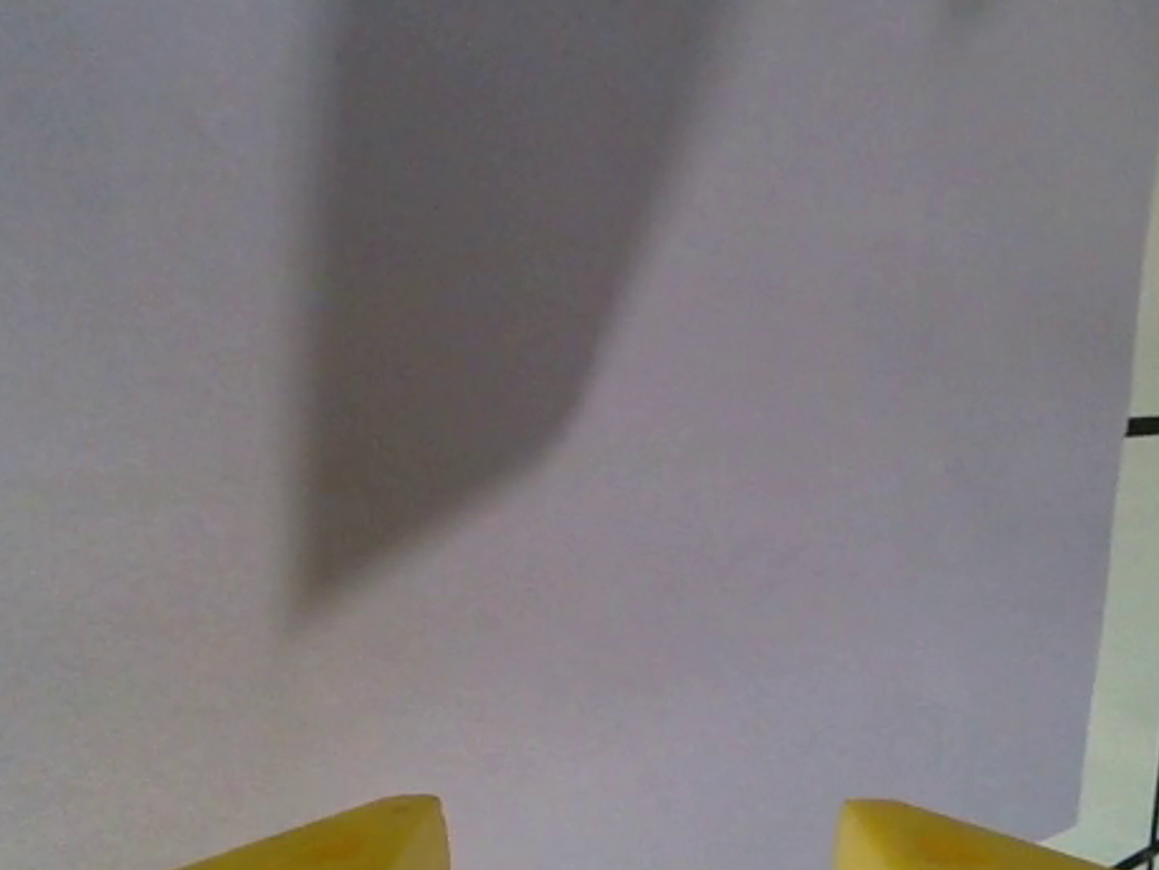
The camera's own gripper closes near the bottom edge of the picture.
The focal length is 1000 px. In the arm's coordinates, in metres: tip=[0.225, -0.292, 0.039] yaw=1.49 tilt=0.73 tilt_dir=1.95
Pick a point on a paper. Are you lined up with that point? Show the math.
Paper: at (527, 322)
Where the gripper would land, going straight down: (476, 742)
Error right in the image ≈ 0.007 m
Error up in the image ≈ 0.048 m
Image right, in the arm's axes = (cos(yaw), sin(yaw)) = (cos(1.49), sin(1.49)) = (0.081, 0.997)
Image up, in the arm's axes = (-sin(yaw), cos(yaw)) = (-0.997, 0.081)
Move = error right × image right + error up × image up = 0.007 × (0.081, 0.997) + 0.048 × (-0.997, 0.081) = (-0.047, 0.011) m
Target = tip + move = (0.225, -0.292) + (-0.047, 0.011) = (0.178, -0.281) m
Distance to move = √((-0.047)² + 0.011²) = 0.048 m
Lined up (within 0.02 m)? 0.048 ≥ 0.02, so no
